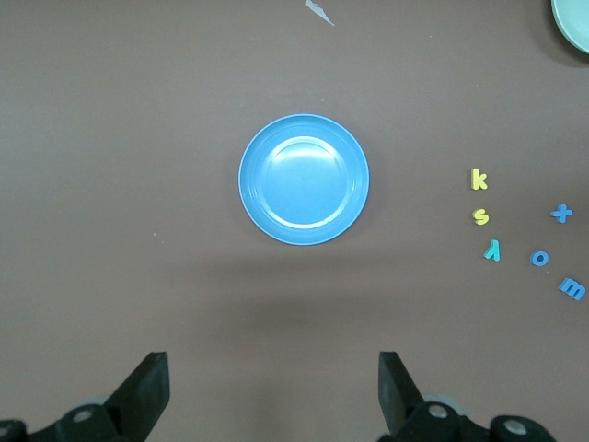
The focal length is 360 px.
distance gripper fingertips→the blue plate at (304, 179)? Answer: The distance from the fingertips to the blue plate at (304, 179) is 16.3 in.
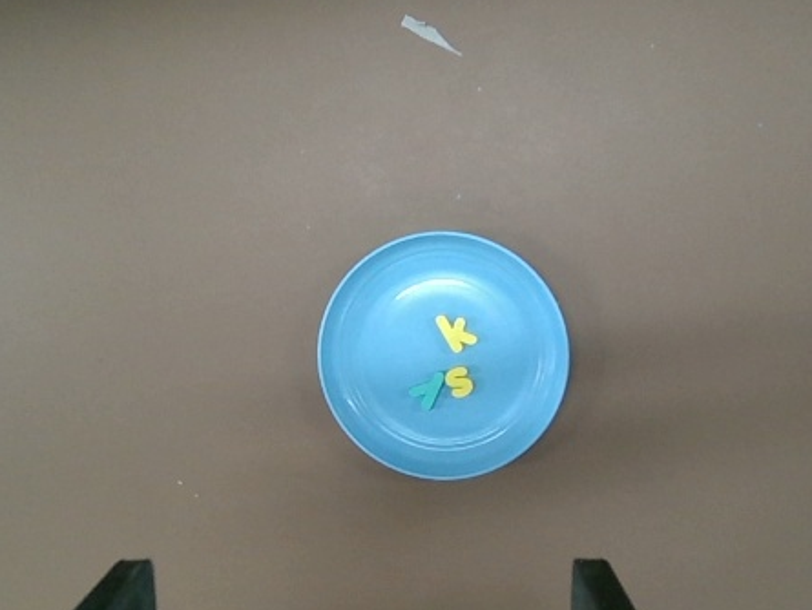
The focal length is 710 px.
distance gripper fingertips→the blue plate at (371, 336)? Answer: The distance from the fingertips to the blue plate at (371, 336) is 16.3 in.
